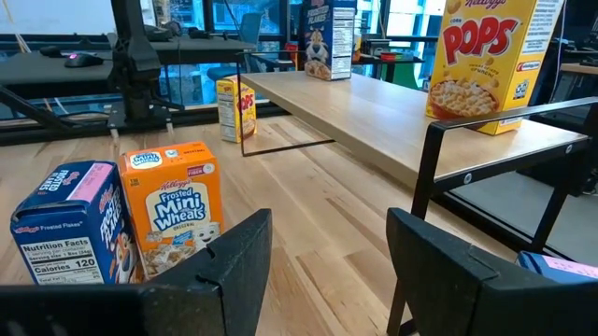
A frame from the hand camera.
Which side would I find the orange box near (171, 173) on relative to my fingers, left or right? left
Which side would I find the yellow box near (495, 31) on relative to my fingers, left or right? right
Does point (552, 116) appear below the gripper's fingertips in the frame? no
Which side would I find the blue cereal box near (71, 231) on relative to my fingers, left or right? left
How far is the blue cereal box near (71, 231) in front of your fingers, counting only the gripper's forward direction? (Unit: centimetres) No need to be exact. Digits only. 7
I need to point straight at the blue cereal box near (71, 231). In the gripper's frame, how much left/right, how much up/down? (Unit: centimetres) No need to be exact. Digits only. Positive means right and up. (-16, -5)
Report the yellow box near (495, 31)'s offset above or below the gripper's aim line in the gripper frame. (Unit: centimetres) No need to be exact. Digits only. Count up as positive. 7
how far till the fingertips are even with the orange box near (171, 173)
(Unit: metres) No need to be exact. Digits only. 0.13
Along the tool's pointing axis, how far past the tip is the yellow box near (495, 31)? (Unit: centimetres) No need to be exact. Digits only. 16
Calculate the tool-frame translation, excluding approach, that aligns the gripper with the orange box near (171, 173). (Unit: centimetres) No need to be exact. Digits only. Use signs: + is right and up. (-12, -3)
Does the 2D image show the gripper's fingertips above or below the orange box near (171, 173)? below
